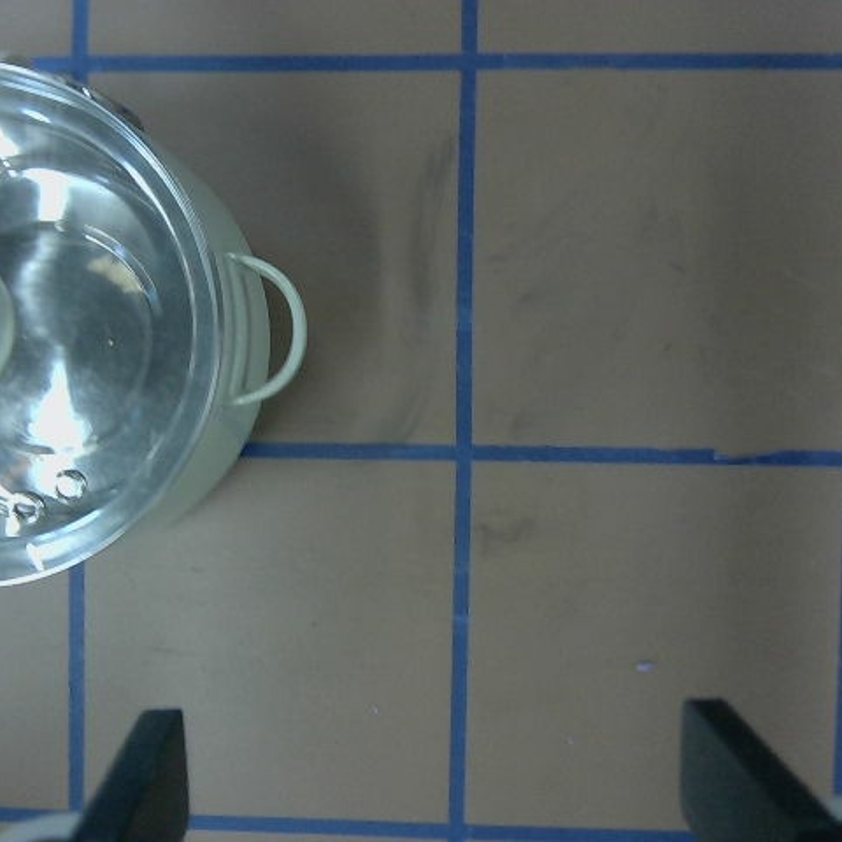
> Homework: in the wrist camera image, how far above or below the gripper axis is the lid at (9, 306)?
up 90 mm
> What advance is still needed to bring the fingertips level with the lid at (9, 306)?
~200 mm
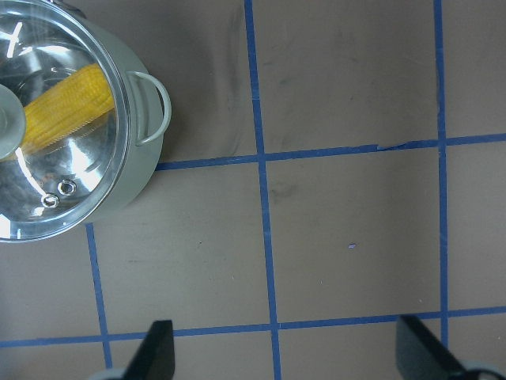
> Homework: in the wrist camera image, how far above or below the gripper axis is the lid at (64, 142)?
up 89 mm
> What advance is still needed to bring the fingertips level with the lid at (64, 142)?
~273 mm
